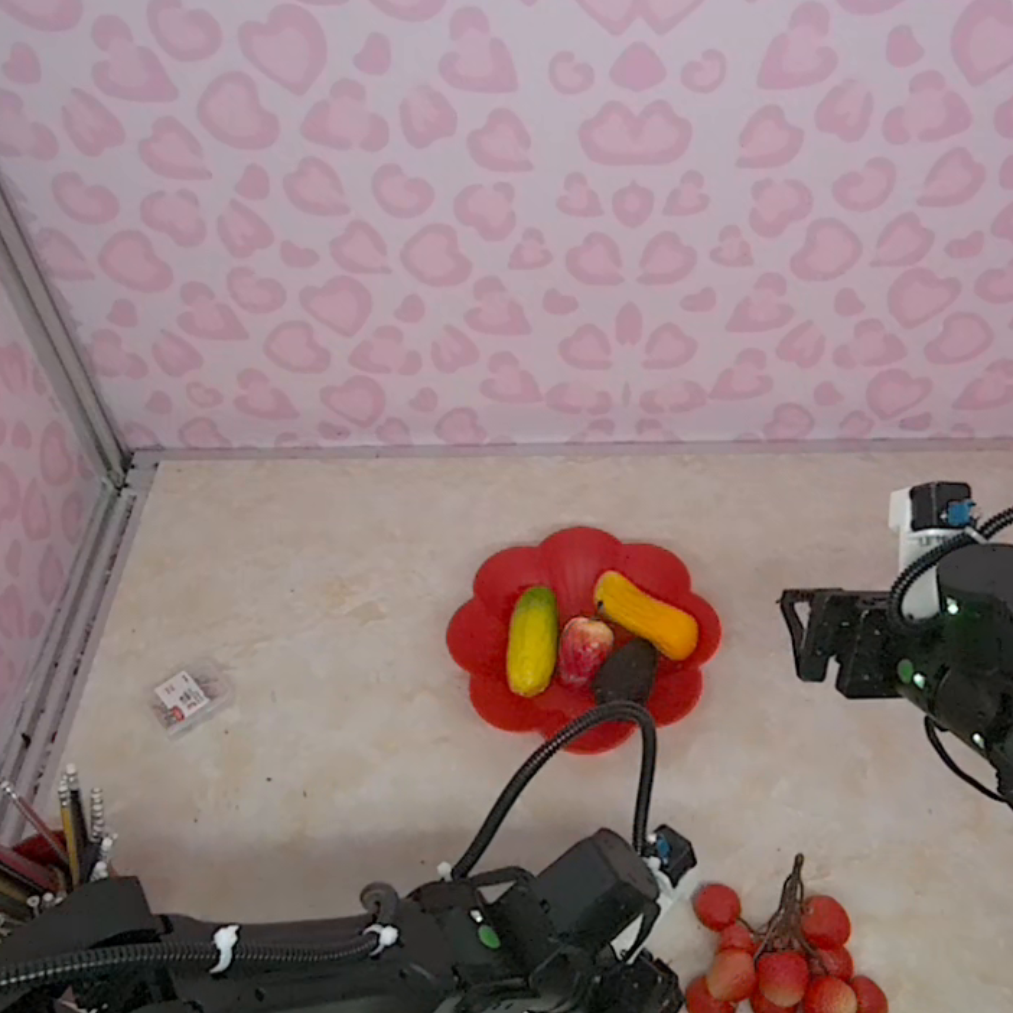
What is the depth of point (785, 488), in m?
1.20
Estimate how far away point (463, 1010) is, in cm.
61.3
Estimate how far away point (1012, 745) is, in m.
0.58
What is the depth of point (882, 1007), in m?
0.81
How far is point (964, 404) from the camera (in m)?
1.23
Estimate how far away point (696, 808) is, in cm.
95.5
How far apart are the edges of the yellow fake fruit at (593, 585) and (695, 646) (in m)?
0.12
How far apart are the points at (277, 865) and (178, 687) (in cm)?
19.9
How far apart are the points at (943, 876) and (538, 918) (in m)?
0.43
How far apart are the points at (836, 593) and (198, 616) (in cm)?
69.0
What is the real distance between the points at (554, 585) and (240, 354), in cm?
42.9
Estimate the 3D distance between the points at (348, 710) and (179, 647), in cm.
19.2
